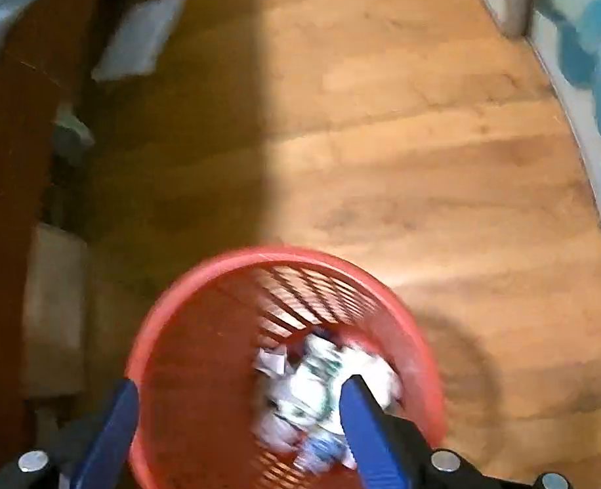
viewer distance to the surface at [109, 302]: 65 centimeters.
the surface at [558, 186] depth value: 50 centimeters.
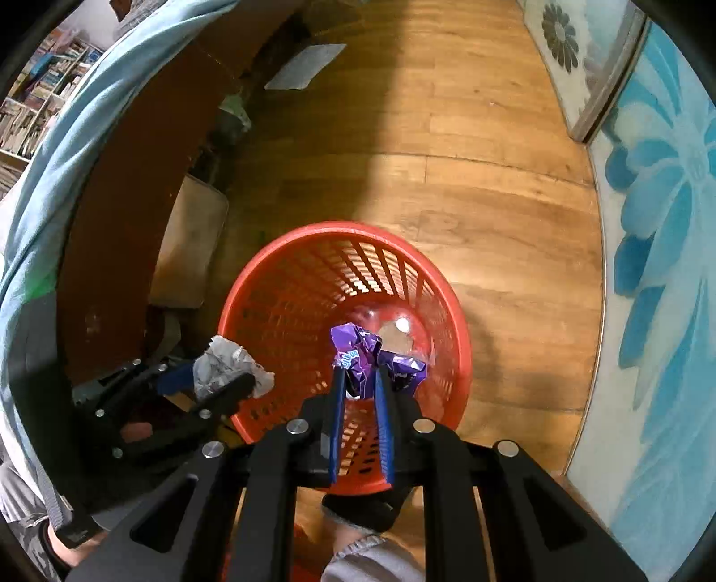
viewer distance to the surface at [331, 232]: 26 centimeters.
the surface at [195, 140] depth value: 28 centimeters.
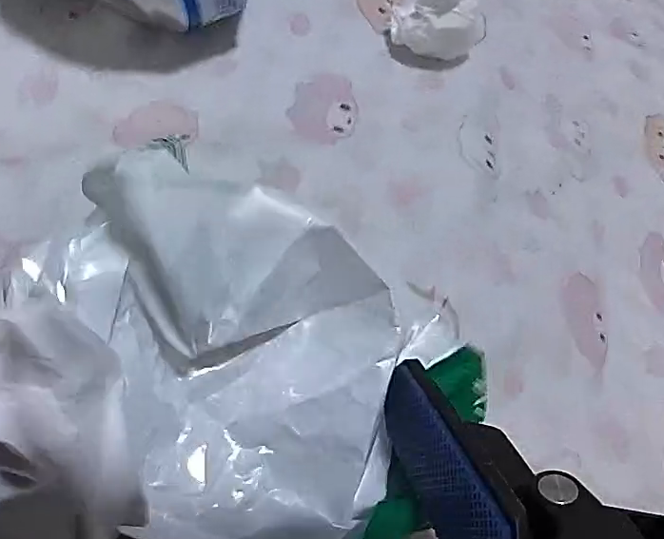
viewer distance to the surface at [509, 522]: 8 centimeters.
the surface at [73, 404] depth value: 9 centimeters.
